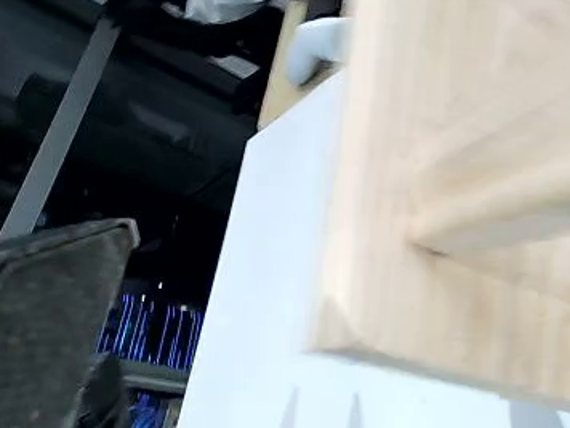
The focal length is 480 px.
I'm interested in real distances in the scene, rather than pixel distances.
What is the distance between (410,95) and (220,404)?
40.8cm

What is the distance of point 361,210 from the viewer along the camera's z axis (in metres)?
0.122

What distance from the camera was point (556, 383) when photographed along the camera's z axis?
0.130 metres

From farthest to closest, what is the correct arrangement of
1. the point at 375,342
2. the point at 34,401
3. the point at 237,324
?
the point at 237,324 > the point at 375,342 > the point at 34,401

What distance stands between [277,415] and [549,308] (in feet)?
0.984

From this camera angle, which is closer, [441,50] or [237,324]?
[441,50]

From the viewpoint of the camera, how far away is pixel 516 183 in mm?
88

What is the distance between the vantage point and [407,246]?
12.3 centimetres

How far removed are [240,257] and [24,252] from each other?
0.489 meters

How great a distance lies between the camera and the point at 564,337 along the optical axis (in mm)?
127

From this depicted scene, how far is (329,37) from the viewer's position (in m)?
0.516

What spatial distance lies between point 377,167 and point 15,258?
84mm

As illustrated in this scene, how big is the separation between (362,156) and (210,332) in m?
0.468

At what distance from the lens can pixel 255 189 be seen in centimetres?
59.9

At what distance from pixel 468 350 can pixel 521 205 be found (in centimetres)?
5.0

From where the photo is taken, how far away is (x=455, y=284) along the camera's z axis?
0.125 meters

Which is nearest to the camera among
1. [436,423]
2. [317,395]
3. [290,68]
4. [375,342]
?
[375,342]

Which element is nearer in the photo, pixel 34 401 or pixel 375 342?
pixel 34 401

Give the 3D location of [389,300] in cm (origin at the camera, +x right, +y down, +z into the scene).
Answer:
(2.6, 2.1, 11.7)

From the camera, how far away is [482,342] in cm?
12.4

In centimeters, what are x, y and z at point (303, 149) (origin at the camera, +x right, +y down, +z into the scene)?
(2.0, -6.9, 52.3)

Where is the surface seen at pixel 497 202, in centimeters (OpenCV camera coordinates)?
(4.2, -0.2, 9.2)

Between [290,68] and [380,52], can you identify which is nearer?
[380,52]
